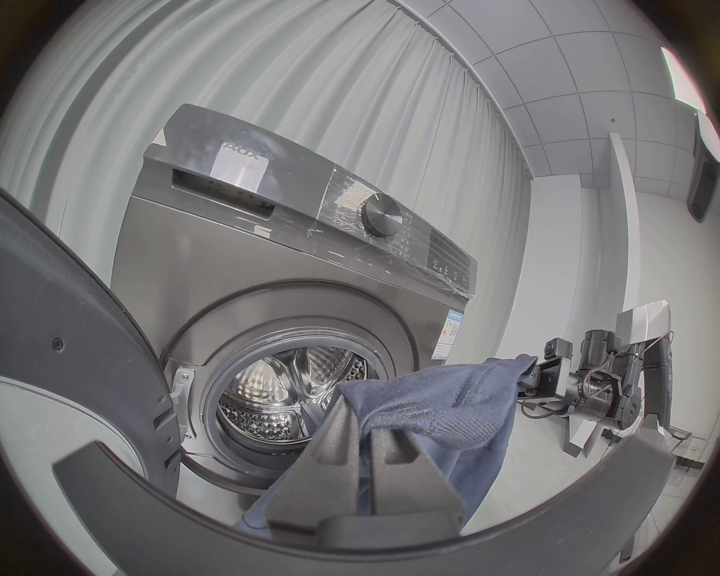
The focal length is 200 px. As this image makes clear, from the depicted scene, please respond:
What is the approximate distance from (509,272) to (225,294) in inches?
92.74

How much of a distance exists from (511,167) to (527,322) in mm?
1770

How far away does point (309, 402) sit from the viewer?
574 millimetres

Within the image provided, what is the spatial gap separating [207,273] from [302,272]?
10.7 centimetres

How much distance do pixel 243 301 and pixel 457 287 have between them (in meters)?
0.36

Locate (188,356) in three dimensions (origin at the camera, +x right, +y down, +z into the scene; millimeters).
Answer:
(-208, 86, 183)

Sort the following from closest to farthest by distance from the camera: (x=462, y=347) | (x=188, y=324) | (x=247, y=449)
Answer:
(x=188, y=324)
(x=247, y=449)
(x=462, y=347)

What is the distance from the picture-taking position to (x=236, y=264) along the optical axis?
190mm

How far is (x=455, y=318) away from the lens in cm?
39.8

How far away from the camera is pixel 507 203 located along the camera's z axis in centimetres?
158.0

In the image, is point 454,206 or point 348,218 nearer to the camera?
point 348,218

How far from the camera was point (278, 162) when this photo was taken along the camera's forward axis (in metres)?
0.19

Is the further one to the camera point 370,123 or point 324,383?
point 370,123

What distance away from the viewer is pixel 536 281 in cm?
182.3

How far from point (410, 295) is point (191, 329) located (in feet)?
1.02

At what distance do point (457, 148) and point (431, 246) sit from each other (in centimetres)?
131.3

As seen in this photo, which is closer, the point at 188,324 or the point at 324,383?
the point at 188,324

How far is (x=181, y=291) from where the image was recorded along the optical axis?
0.17 meters

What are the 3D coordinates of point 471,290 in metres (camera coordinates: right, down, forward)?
(0.247, 0.009, 0.393)

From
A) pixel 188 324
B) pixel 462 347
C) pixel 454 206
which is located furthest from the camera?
pixel 462 347

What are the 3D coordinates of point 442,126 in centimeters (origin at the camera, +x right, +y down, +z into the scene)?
(54.9, -106.1, 100.4)

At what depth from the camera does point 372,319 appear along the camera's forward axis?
0.30m

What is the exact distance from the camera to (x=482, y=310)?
155.5 cm
